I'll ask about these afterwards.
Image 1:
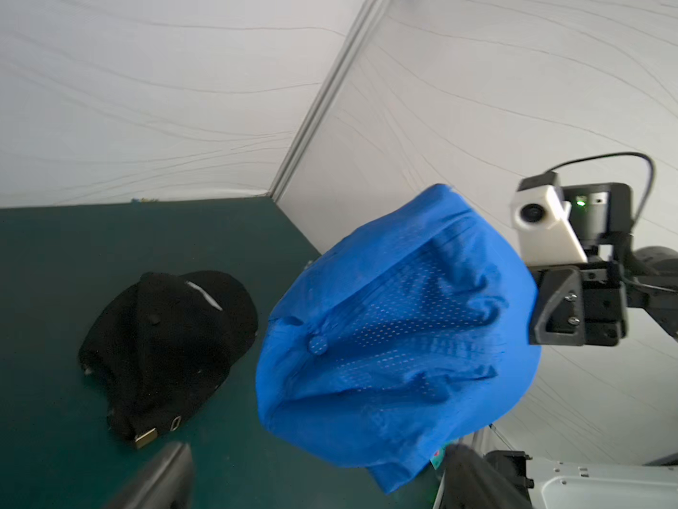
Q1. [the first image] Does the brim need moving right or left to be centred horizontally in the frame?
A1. Right.

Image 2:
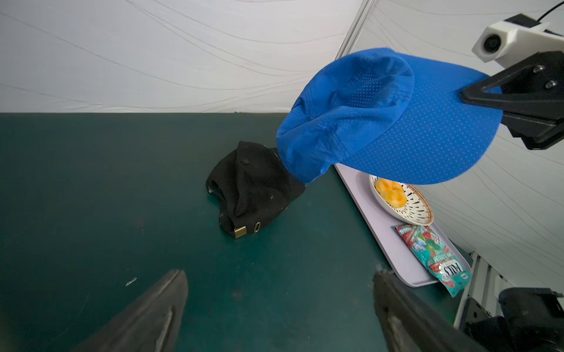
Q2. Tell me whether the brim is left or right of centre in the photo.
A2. Right.

